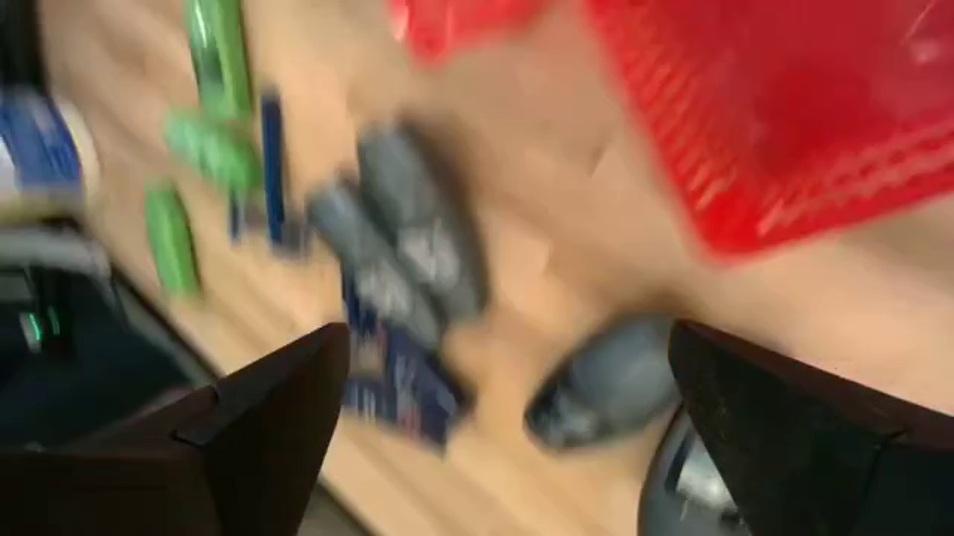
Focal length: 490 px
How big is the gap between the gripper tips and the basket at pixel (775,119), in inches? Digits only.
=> 5.2
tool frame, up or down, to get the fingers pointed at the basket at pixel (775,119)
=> up
